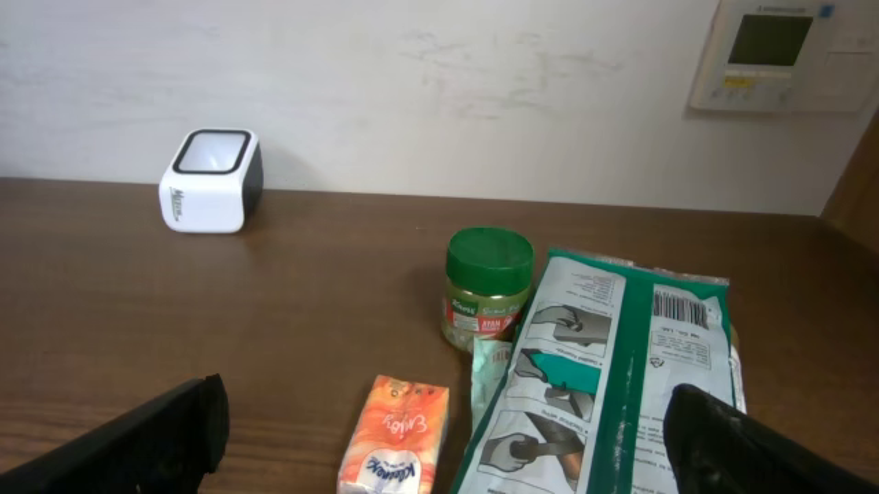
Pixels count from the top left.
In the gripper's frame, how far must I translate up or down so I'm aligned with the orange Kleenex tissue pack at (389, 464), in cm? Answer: You'd move 13.6 centimetres down.
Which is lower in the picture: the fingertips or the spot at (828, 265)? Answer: In the picture, the fingertips appear lower than the spot at (828, 265).
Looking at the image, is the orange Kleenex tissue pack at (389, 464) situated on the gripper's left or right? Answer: Pretty sure it's left.
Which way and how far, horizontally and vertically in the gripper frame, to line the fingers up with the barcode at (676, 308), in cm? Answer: Go 17.1 centimetres right and 10.1 centimetres down.
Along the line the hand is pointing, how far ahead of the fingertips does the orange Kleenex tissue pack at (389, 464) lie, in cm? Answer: Approx. 9.7 centimetres.
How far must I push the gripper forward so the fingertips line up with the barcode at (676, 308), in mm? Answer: 199 millimetres along the approach axis.
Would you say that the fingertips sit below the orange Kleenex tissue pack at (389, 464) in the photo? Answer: No.
